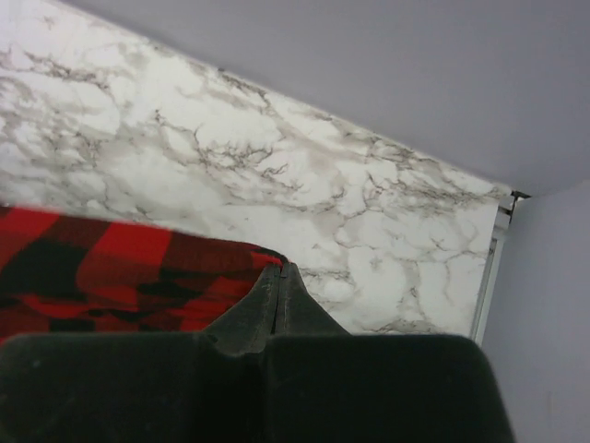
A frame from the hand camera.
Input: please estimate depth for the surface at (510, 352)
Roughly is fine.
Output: 45 centimetres.
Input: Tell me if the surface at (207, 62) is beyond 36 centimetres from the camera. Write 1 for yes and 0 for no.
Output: 1
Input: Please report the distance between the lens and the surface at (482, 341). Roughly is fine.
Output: 50 centimetres.
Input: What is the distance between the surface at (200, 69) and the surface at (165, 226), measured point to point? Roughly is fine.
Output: 20 centimetres.
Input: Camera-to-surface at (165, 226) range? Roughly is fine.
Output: 41 centimetres.
